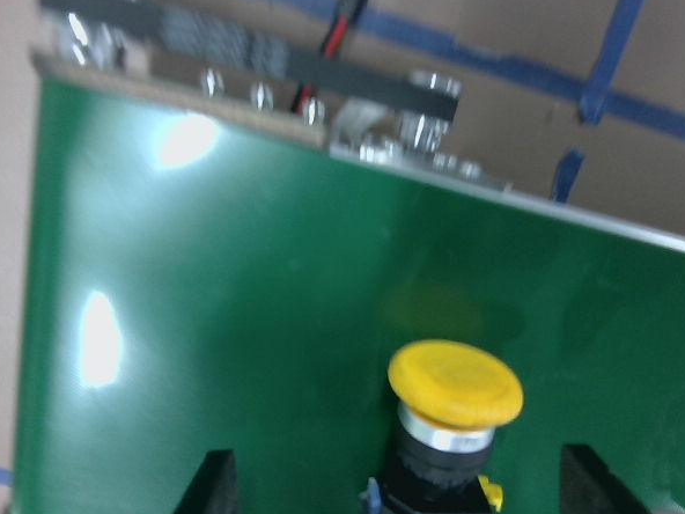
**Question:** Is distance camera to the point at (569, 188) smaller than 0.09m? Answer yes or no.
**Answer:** No.

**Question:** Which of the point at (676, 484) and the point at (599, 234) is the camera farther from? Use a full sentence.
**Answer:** Of the two, the point at (676, 484) and the point at (599, 234), the farther is the point at (676, 484).

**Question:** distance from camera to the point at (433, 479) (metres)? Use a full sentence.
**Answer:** The z-distance from the camera to the point at (433, 479) is 0.169m.

